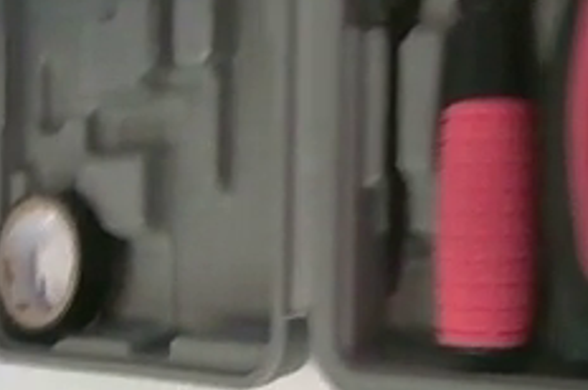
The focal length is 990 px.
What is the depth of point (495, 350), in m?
0.213
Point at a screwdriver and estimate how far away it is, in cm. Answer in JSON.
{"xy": [487, 56], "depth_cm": 21.2}
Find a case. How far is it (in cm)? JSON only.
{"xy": [178, 56], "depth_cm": 26.9}
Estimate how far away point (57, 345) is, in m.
0.296
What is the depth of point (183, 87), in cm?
27.9
